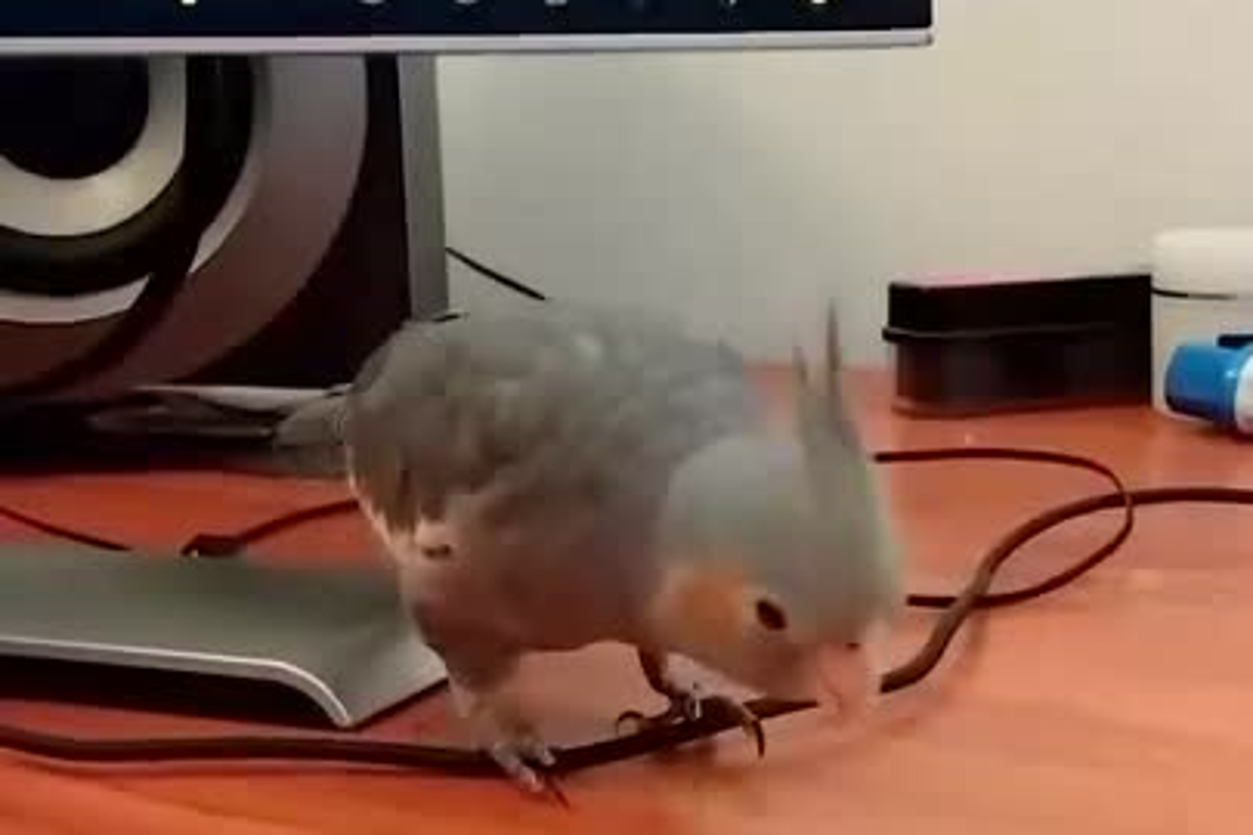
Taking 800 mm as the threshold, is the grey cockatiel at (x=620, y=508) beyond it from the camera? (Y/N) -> Y
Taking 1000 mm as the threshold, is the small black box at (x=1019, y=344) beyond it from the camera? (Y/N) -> Y
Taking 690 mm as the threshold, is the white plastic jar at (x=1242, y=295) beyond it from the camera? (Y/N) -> Y
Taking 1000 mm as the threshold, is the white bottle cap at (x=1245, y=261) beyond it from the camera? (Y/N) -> Y
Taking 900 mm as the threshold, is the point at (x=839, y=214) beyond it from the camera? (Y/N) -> Y
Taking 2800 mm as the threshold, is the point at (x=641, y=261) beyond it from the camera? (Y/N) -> N
